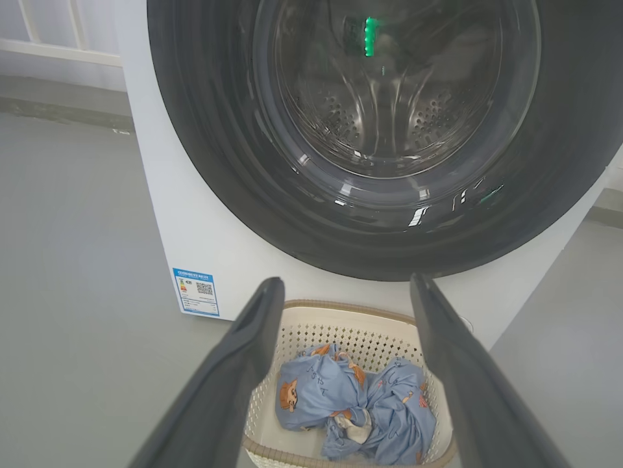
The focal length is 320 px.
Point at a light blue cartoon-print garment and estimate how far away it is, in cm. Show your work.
Location: (386, 431)
Edge pixels: (279, 394), (433, 415)
Apparent size = sqrt((433 - 279)^2 + (415 - 394)^2) = 155 px
True size ≈ 21.5 cm
Depth = focal length * true size / apparent size = 320 * 21.5 / 155 = 44.4 cm
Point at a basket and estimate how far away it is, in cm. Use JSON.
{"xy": [374, 333], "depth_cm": 52.5}
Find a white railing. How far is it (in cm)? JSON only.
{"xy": [34, 47], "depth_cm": 98.9}
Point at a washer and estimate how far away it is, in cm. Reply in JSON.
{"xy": [380, 138], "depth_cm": 41.9}
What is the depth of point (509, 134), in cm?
35.7
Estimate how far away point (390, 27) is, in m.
0.343
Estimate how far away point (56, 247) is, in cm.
66.6
